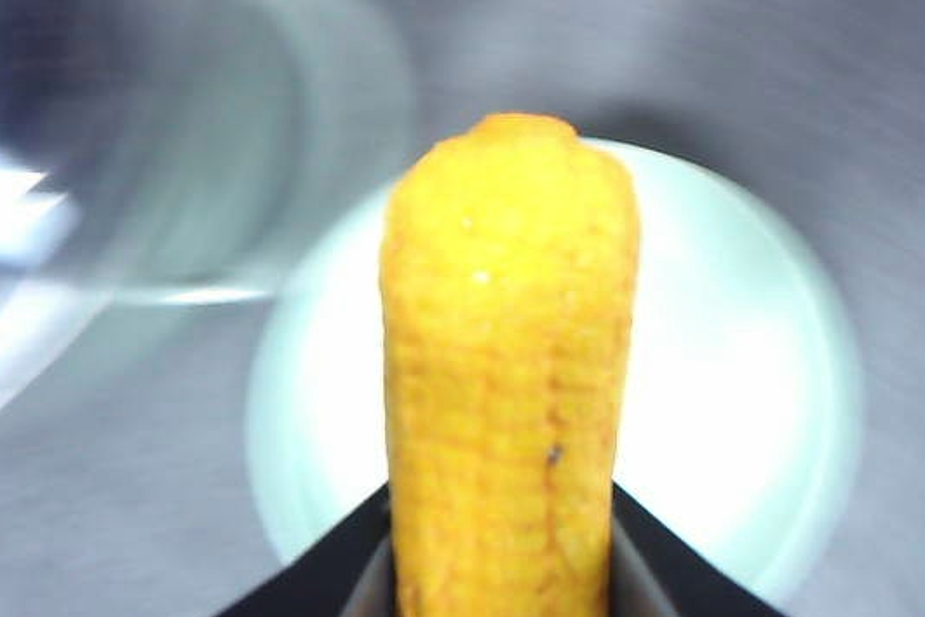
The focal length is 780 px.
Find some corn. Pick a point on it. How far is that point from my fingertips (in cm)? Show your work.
Where the fingertips would meet: pixel (499, 496), depth ≈ 13.4 cm
Corn: pixel (511, 225), depth ≈ 9.3 cm
Forward = object depth − fingertip depth = 9.3 − 13.4 = -4.1 cm
Right of the fingertips ≈ 0.1 cm
Down from the fingertips ≈ -4.0 cm
Total distance = √(forward² + right² + down²) = √((-4.1)² + 0.1² + (-4.0)²) = 5.7 cm
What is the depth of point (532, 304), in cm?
9.2
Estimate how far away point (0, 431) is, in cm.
28.7
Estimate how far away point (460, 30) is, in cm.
26.9
